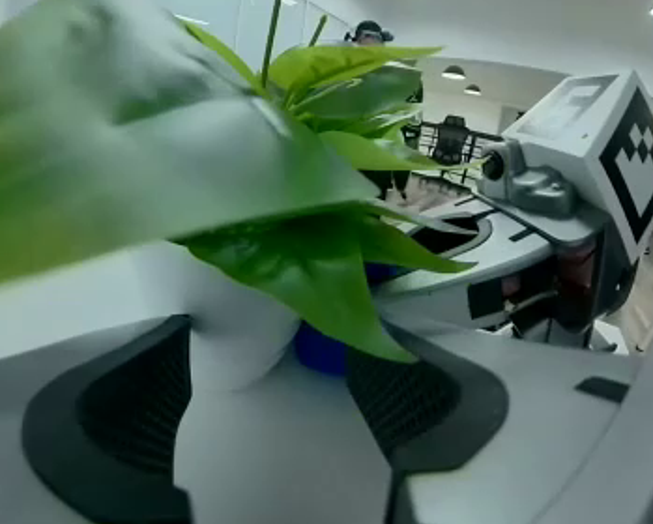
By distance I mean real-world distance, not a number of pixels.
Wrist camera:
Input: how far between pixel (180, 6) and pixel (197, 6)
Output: About 0.18 m, straight-line.
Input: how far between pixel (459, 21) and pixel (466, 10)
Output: About 0.22 m, straight-line.
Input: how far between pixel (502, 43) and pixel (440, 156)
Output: About 2.06 m, straight-line.
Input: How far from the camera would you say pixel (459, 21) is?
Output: 3.37 m or so.
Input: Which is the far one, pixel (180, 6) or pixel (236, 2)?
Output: It's pixel (236, 2).
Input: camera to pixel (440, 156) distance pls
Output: It's roughly 4.23 m from the lens.
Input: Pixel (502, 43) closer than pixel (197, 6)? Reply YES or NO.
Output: NO
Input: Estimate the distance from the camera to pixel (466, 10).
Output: 3.21 m or so.
